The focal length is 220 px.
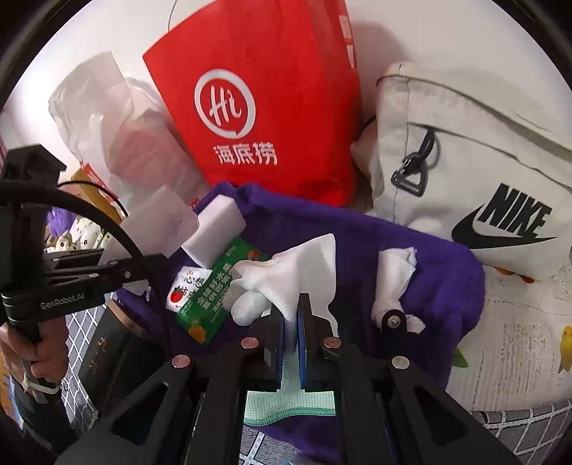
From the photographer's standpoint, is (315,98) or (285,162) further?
(285,162)

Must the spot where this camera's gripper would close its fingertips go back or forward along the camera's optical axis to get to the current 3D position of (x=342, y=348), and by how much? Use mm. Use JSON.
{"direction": "back", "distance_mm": 54}

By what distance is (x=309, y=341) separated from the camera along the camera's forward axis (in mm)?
81

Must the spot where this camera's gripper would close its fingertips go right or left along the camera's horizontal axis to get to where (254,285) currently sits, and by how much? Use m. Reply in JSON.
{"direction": "left", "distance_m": 0.023}

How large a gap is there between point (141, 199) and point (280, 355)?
34.8cm

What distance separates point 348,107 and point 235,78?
11.5 centimetres

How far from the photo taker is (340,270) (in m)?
0.215

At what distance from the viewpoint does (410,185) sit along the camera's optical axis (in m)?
0.174

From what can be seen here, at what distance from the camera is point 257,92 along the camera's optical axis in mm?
167

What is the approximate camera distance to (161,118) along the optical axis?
0.999 ft

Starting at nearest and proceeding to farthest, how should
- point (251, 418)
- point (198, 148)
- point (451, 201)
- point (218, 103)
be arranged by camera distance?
point (251, 418) → point (451, 201) → point (218, 103) → point (198, 148)

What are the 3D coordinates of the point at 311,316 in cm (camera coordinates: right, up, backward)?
(0.9, -3.3, -9.7)

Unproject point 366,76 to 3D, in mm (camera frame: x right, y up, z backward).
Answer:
(95, 212, -207)

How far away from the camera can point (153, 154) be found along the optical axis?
10.76 inches

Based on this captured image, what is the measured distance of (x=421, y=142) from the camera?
0.507 ft

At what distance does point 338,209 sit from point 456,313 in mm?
155

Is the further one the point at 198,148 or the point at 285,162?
the point at 198,148

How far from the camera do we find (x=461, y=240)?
16.5cm

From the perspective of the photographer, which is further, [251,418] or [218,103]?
[218,103]

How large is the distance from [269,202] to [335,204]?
81 millimetres

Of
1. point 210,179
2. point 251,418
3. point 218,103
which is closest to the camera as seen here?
point 251,418

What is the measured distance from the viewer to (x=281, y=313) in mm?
106

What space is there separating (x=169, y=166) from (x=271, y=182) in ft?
0.599

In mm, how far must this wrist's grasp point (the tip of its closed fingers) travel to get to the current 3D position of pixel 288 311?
20

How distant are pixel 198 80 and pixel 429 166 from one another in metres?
0.246

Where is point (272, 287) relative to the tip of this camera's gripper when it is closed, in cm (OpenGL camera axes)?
(-1.1, 1.3, 1.2)

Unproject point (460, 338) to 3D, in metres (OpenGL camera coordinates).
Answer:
(0.134, -0.075, -0.124)
